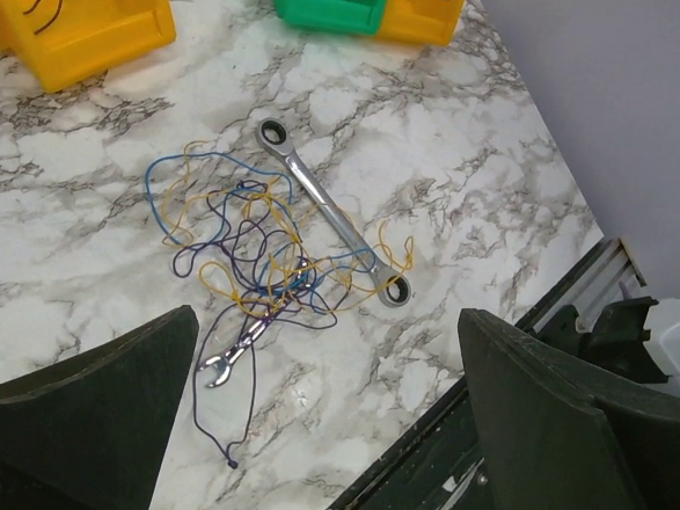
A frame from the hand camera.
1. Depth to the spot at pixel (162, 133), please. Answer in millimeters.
About 399 mm
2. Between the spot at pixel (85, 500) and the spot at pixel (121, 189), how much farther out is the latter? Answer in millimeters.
About 281 mm
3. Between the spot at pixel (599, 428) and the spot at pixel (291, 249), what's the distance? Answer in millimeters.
About 375 mm
